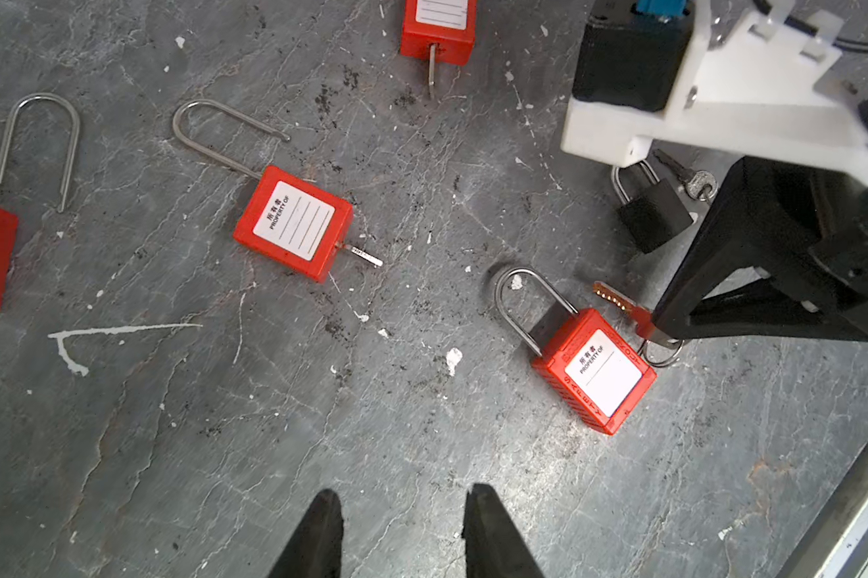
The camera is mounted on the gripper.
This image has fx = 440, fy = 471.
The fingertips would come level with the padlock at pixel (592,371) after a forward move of 0.11 metres.
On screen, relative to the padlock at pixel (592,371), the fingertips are lower.
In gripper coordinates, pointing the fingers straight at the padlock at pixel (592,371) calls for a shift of 0.09 metres right and 0.05 metres down.
